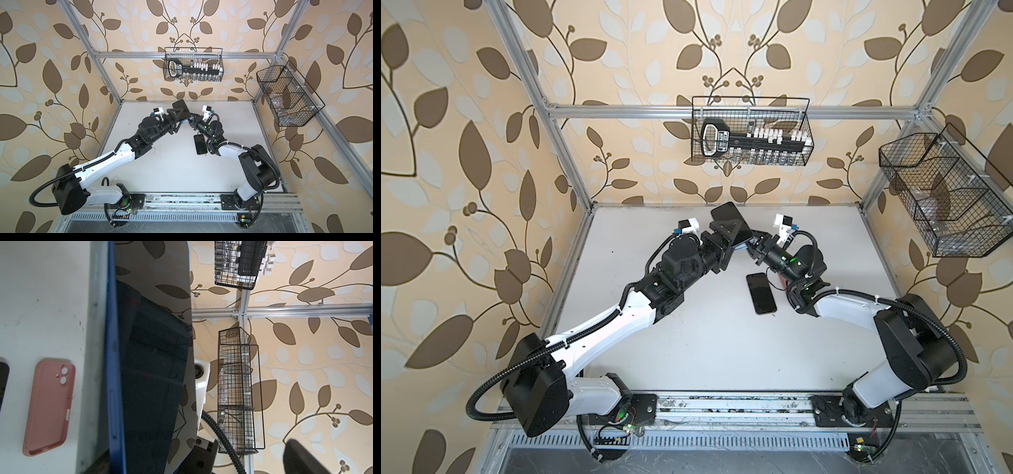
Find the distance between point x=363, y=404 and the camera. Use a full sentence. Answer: From the viewpoint of this photo, point x=363, y=404 is 23.3 inches away.
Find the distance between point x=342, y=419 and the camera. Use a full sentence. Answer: From the viewpoint of this photo, point x=342, y=419 is 23.4 inches away.
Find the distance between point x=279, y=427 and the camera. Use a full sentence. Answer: From the viewpoint of this photo, point x=279, y=427 is 24.8 inches away.
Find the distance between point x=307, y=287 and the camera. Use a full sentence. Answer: From the viewpoint of this photo, point x=307, y=287 is 23.9 inches away.
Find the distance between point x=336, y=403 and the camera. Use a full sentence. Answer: From the viewpoint of this photo, point x=336, y=403 is 24.1 inches away.
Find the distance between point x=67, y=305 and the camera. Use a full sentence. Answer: From the viewpoint of this photo, point x=67, y=305 is 16.3 inches away.
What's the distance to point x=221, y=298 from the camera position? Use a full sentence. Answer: In this image, the depth of point x=221, y=298 is roughly 28.4 inches.
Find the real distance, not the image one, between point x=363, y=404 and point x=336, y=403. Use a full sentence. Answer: From point x=363, y=404 to point x=336, y=403 it is 3.5 inches.
